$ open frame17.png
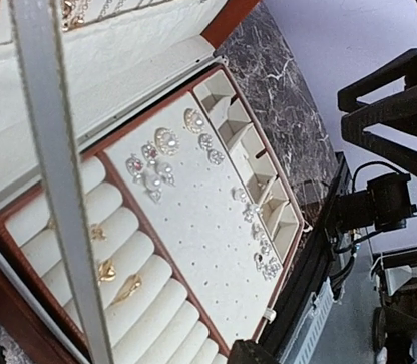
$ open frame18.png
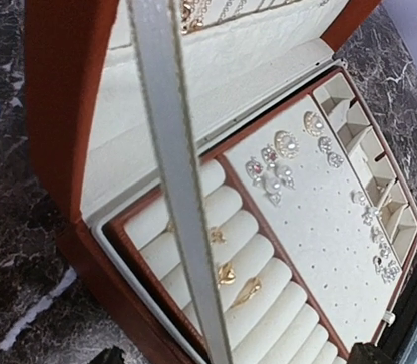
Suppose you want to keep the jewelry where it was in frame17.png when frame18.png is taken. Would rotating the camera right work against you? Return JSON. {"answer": "no"}
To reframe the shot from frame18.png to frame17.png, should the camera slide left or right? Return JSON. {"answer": "right"}
